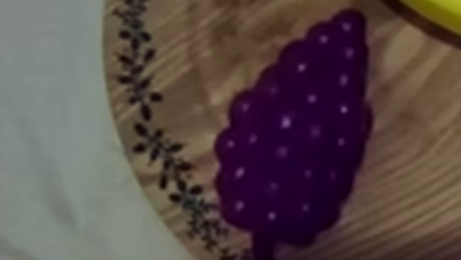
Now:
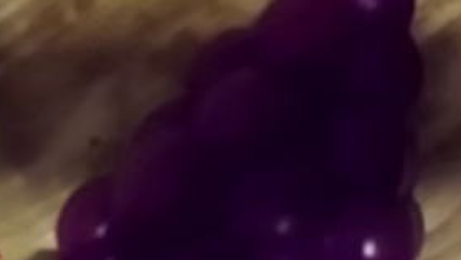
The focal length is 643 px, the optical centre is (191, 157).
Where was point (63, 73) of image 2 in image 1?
[222, 62]
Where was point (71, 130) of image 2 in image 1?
[225, 86]
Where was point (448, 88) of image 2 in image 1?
[385, 63]
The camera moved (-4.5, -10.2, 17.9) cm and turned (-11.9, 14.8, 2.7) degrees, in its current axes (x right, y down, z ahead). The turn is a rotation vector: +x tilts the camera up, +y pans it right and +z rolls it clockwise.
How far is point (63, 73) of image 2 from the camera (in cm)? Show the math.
Match in image 1: (222, 62)
Lens distortion: small
With the camera's turn undone = (222, 62) rotated by (11.9, -14.8, -2.7) degrees = (42, -83)
Disparity in y = -83 − 73 = -156 px
Pixels from centre = -83 − 157 = -240 px
Depth = (focal length × move down − pixels from centre × move ahead) ÷ disparity = (643 × (-10.2) − (-240) × 17.9) ÷ (-156) = (-6558.6 − (-4296)) ÷ (-156) = -2262.6 ÷ (-156) = 14.5 cm
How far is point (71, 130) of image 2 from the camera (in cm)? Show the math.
Match in image 1: (225, 86)
Lens distortion: small
With the camera's turn undone = (225, 86) rotated by (11.9, -14.8, -2.7) degrees = (47, -56)
Disparity in y = -56 − 130 = -186 px
Pixels from centre = -56 − 157 = -213 px
Depth = (focal length × move down − pixels from centre × move ahead) ÷ disparity = (643 × (-10.2) − (-213) × 17.9) ÷ (-186) = (-6558.6 − (-3812.7)) ÷ (-186) = -2745.9 ÷ (-186) = 14.8 cm
